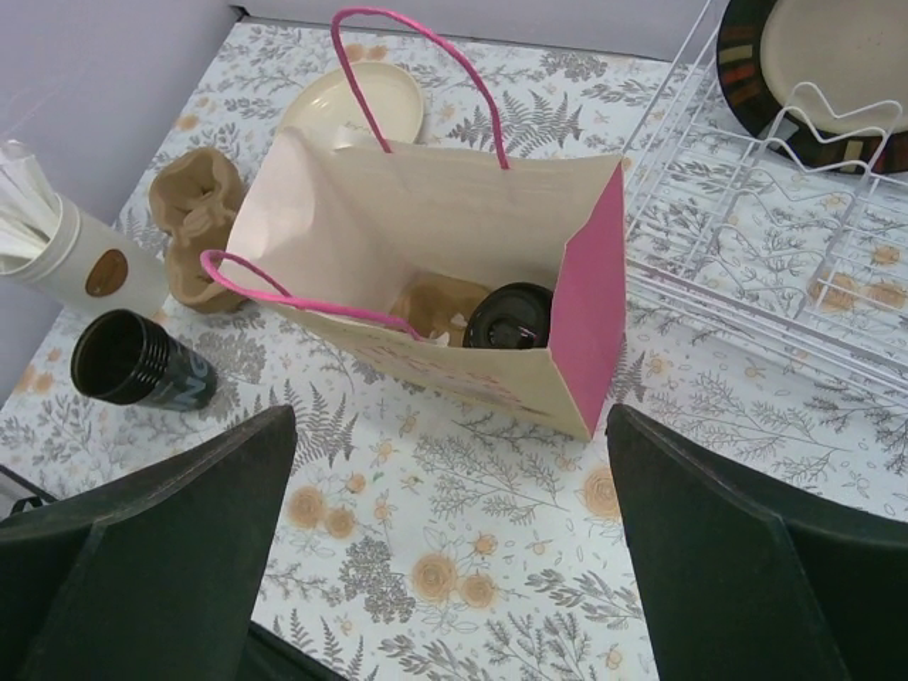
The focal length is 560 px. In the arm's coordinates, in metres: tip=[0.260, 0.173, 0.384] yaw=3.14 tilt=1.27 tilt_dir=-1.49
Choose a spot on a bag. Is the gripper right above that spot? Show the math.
Bag: pixel (348, 213)
Going straight down, the gripper lands at: (574, 527)
Gap right in the picture ≈ -0.135 m
Gap up in the picture ≈ 0.217 m
Picture right, in the arm's axes = (cos(yaw), sin(yaw)) = (cos(3.14), sin(3.14)) = (-1.000, 0.002)
Picture up, in the arm's axes = (-sin(yaw), cos(yaw)) = (-0.002, -1.000)
Move = gap right * picture right + gap up * picture up = -0.135 * (-1.000, 0.002) + 0.217 * (-0.002, -1.000) = (0.135, -0.217) m
Target = tip + move = (0.260, 0.173) + (0.135, -0.217) = (0.395, -0.044) m
Distance to move = sqrt(0.135^2 + (-0.217)^2) = 0.256 m
Lined up (within 0.02 m)? 0.256 >= 0.02, so no
